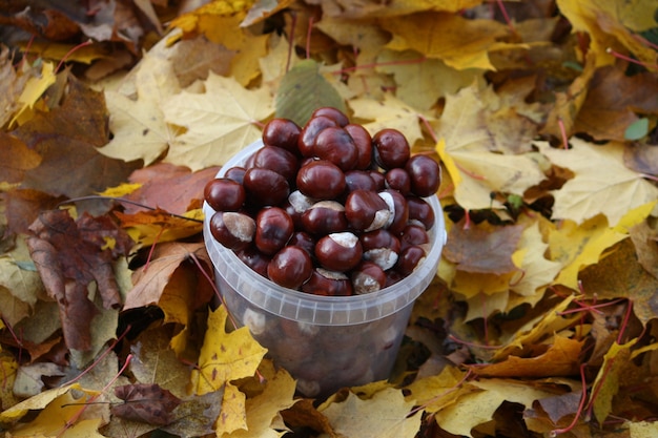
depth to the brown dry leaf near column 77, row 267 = 72.2 cm.
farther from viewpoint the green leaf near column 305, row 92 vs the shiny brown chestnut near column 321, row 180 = The green leaf.
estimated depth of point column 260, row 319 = 67.6 cm.
